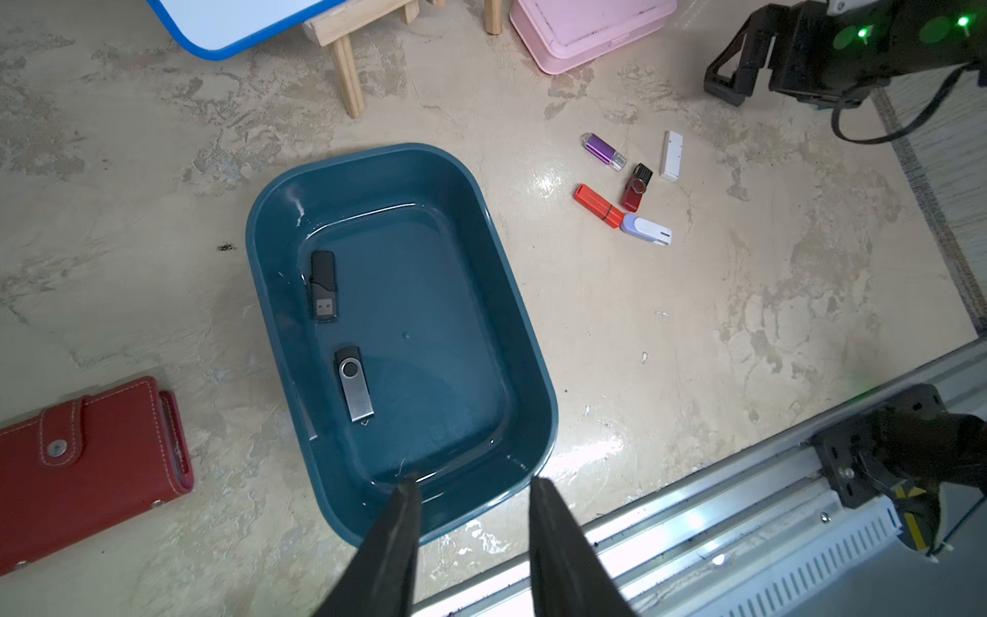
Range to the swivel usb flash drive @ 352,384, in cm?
26.5

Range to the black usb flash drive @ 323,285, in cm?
27.6

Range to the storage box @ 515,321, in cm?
26.4

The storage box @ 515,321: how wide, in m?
0.165

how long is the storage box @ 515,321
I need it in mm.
240

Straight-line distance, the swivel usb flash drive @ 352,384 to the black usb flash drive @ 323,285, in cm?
7.7

